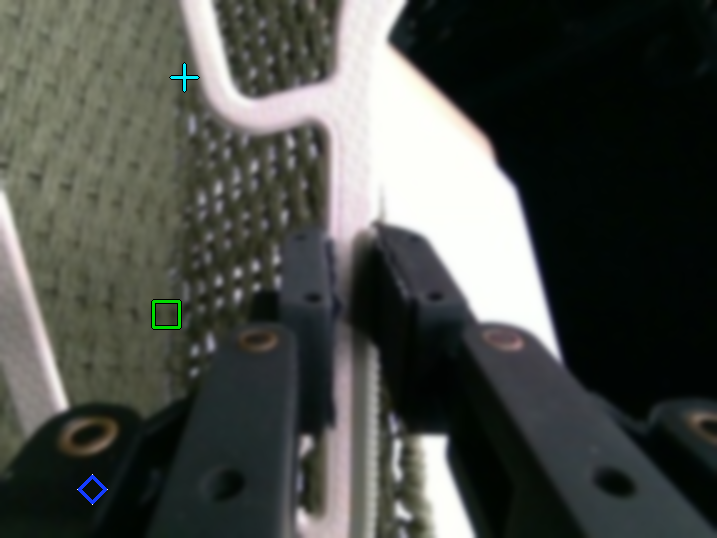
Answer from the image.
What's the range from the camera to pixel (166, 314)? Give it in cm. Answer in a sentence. The camera sees pixel (166, 314) at a depth of 21.4 cm.
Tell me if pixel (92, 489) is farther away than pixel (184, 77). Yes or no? No
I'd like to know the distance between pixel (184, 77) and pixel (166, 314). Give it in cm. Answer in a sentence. Pixel (184, 77) and pixel (166, 314) are 14.1 cm apart.
